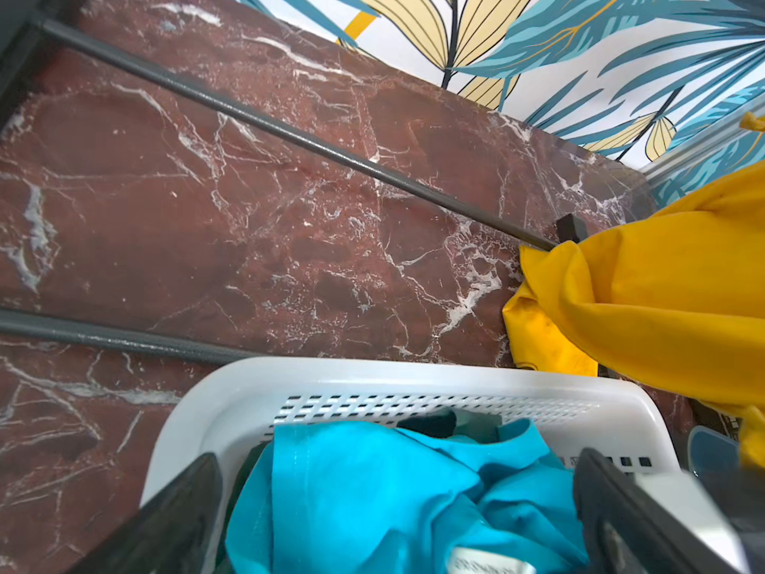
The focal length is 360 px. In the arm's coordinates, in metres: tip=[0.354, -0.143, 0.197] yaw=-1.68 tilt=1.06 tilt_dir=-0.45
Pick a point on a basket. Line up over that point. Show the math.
Basket: at (386, 380)
Going straight down, the gripper lands at: (285, 465)
Offset right in the picture: about 0.036 m
Offset up in the picture: about 0.036 m
Picture right, in the arm's axes = (cos(yaw), sin(yaw)) = (cos(-1.68), sin(-1.68)) = (-0.109, -0.994)
Picture up, in the arm's axes = (-sin(yaw), cos(yaw)) = (0.994, -0.109)
Move = offset right * picture right + offset up * picture up = 0.036 * (-0.109, -0.994) + 0.036 * (0.994, -0.109) = (0.032, -0.040) m
Goal = tip + move = (0.354, -0.143) + (0.032, -0.040) = (0.386, -0.183) m
Length of the move = sqrt(0.032^2 + (-0.040)^2) = 0.051 m
Already lined up (within 0.02 m)? 0.051 >= 0.02, so no
